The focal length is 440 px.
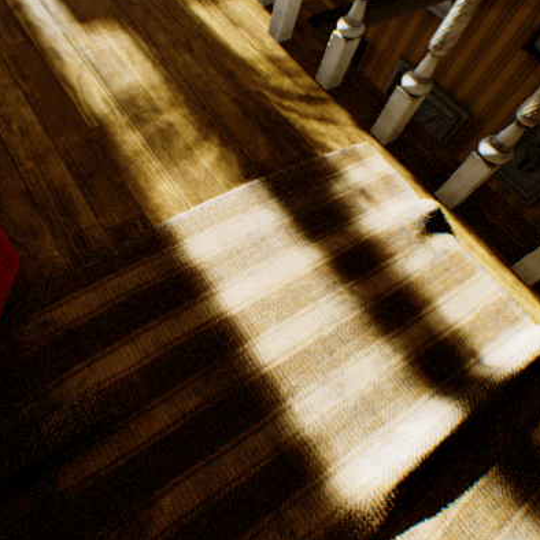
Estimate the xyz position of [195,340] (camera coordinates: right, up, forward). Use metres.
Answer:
(-0.20, -0.18, 1.18)

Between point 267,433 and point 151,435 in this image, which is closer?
point 151,435

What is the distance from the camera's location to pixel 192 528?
101 cm

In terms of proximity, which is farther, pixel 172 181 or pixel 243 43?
pixel 243 43

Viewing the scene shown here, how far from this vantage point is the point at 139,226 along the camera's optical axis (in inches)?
52.0

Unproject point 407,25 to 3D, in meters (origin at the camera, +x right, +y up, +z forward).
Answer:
(1.09, 1.97, 3.45)

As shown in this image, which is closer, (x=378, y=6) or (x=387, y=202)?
(x=387, y=202)

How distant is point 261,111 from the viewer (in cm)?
166

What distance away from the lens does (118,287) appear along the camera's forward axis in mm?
1197

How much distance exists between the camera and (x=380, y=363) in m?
1.29

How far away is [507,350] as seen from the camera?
139 centimetres

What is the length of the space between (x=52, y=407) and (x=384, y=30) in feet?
12.5

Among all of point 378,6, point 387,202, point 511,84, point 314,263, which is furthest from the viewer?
point 511,84

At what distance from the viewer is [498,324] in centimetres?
144

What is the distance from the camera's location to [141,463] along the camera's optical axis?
1036 mm

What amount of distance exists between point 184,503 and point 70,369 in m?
0.40

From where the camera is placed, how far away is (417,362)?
1.32 metres

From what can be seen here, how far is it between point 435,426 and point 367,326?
0.29 metres

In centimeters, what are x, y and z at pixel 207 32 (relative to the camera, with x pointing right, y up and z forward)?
(-28, 106, 181)

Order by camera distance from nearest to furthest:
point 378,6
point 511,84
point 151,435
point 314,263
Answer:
point 151,435, point 314,263, point 378,6, point 511,84

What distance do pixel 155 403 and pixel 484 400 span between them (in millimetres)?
838

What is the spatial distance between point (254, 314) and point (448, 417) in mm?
544

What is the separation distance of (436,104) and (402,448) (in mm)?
3168
